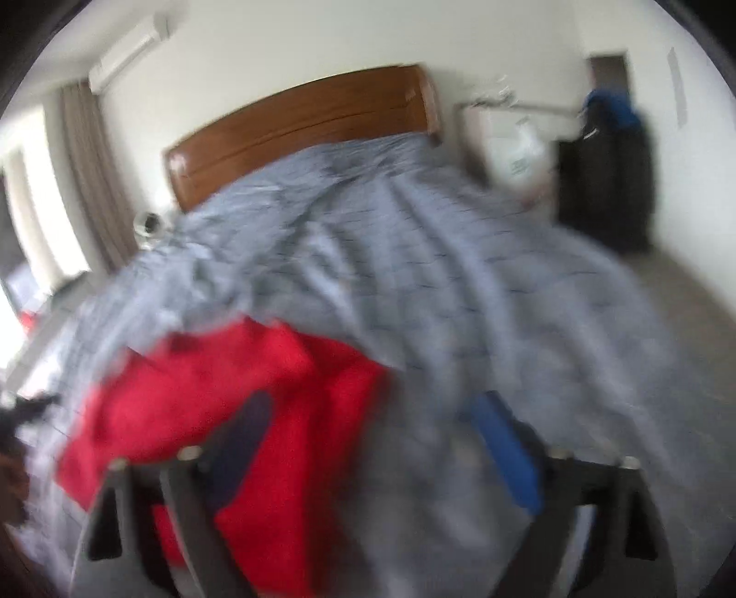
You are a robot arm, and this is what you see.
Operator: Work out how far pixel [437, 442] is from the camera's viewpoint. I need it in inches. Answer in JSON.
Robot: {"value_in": 6.6}
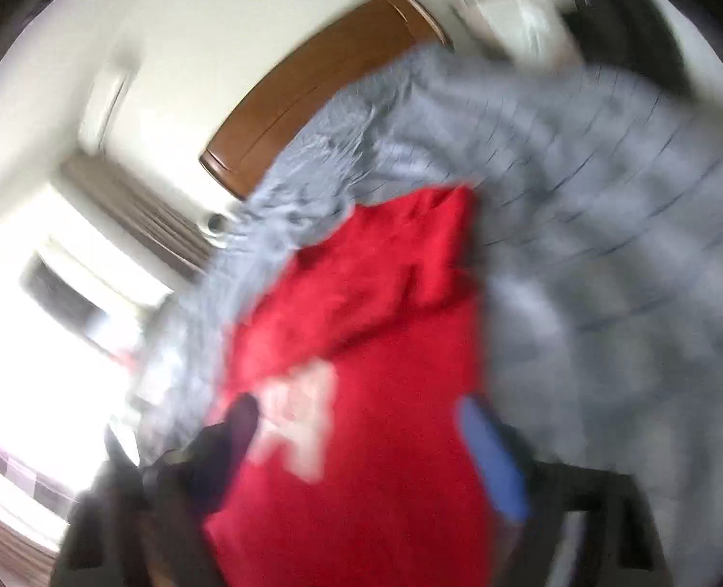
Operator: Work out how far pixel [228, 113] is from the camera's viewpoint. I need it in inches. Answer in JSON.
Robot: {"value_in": 63.3}
